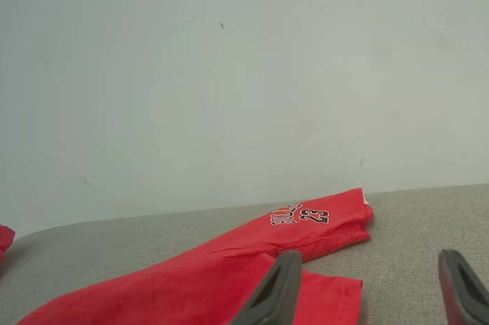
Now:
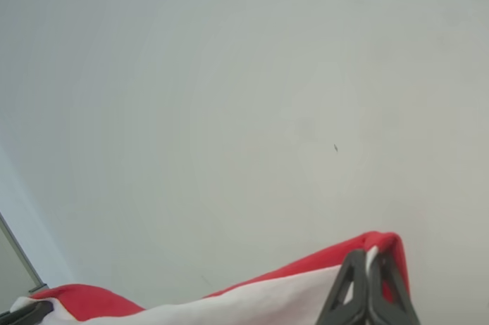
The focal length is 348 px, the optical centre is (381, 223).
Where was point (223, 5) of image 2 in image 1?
out of view
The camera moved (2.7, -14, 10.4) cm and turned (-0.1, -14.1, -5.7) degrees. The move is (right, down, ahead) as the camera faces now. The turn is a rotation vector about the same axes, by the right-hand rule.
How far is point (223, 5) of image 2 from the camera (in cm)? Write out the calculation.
In image 1: out of view, so can't triangulate
Depth ≈ 34.7 cm
